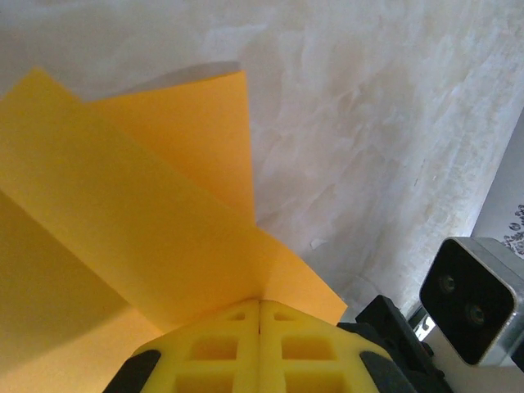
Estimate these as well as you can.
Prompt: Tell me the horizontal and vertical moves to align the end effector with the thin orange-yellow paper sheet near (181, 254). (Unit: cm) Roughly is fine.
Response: 2 centimetres to the left; 2 centimetres up

